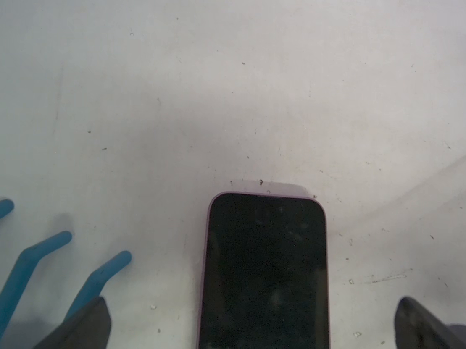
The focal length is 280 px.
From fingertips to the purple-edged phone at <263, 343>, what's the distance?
68 millimeters.

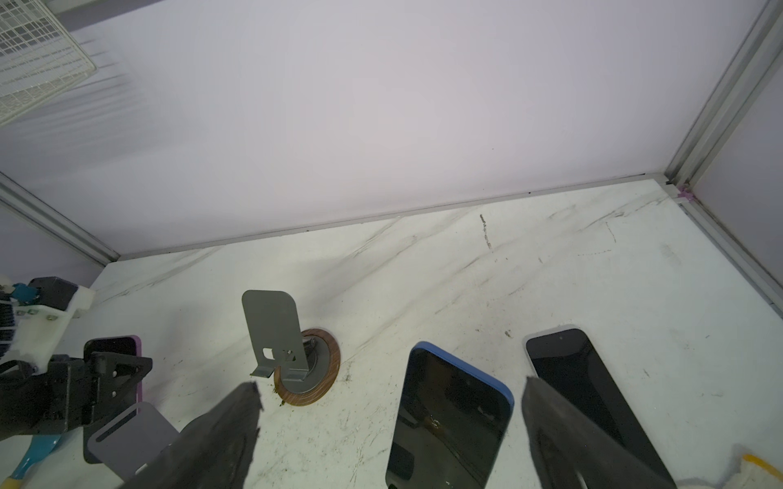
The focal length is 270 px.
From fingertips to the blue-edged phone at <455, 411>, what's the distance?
116 millimeters.

